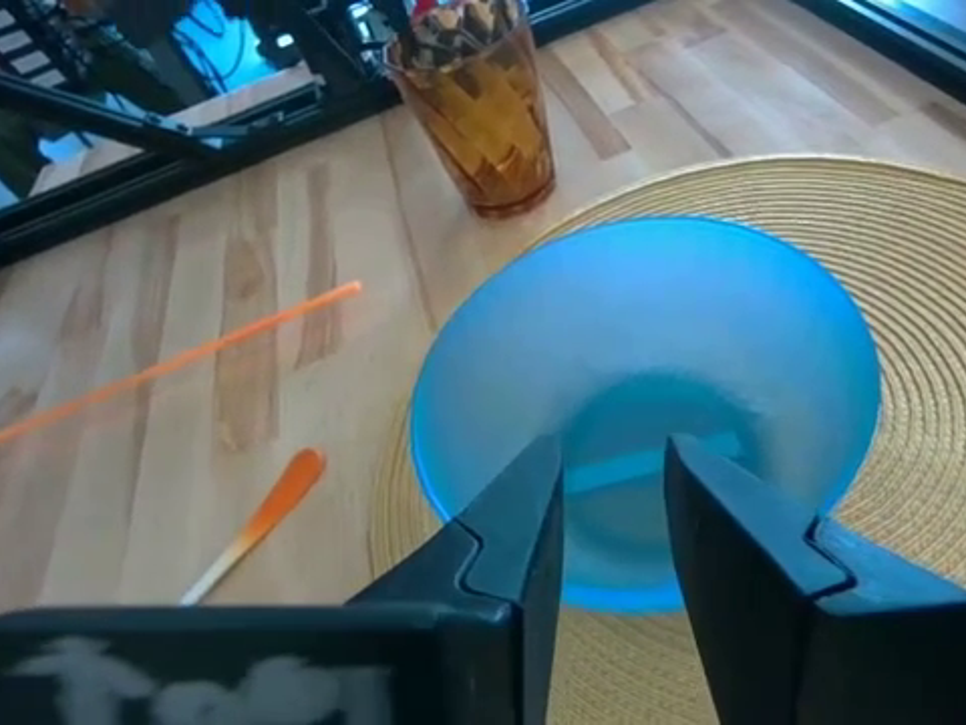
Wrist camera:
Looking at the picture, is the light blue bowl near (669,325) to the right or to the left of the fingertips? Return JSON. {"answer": "right"}
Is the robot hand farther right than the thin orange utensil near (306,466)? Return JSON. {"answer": true}
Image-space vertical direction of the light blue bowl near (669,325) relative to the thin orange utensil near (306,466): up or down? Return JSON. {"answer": "up"}
